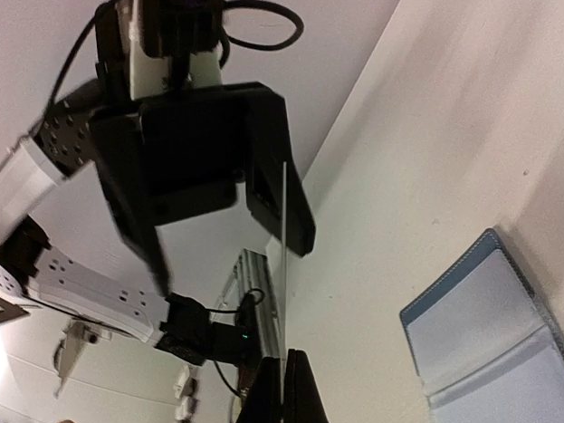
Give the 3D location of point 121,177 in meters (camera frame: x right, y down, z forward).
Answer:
(-0.071, -0.015, 0.126)

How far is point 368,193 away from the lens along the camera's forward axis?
344mm

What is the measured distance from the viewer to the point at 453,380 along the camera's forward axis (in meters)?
0.161

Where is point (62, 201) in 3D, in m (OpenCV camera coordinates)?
(-0.414, -0.019, 0.489)

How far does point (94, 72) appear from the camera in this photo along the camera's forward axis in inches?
15.25

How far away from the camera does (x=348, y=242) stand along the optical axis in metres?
0.347

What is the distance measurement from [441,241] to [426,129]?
0.119 metres

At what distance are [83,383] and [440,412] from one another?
139.4cm

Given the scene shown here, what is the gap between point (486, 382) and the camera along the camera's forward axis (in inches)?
5.46

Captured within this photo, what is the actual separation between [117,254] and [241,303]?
276 mm

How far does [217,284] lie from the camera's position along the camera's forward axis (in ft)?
2.107

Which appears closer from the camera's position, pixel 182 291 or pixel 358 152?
pixel 358 152

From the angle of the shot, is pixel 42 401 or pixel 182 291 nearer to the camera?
pixel 182 291

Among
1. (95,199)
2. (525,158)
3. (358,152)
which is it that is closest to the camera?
(525,158)

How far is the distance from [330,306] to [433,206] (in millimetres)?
160

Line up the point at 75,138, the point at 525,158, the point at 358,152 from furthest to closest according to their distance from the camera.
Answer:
the point at 358,152
the point at 75,138
the point at 525,158

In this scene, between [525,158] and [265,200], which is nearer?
[265,200]

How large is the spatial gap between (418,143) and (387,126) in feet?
0.235

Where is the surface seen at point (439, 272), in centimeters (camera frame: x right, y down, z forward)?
(12.2, 4.7, 21.8)

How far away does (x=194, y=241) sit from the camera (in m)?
0.578

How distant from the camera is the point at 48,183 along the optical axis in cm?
22.3

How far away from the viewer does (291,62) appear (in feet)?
1.443

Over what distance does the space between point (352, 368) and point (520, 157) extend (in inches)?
9.11
